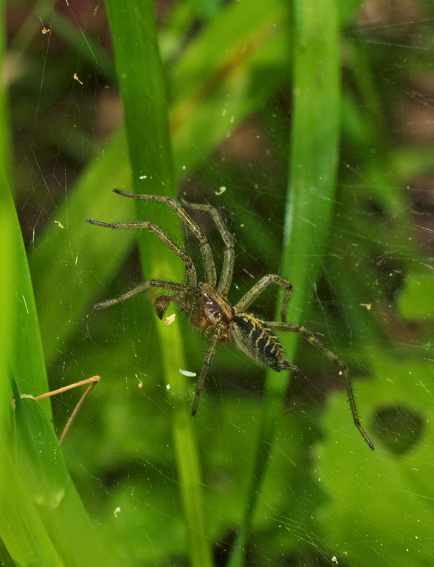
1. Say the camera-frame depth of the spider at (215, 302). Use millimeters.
53 millimeters.
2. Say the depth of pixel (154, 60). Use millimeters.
50 millimeters.
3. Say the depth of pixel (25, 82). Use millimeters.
53 millimeters.
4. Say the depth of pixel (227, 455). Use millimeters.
49 millimeters.
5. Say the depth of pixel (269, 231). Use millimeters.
59 millimeters.
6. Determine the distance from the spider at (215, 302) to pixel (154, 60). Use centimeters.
2.0 centimeters.
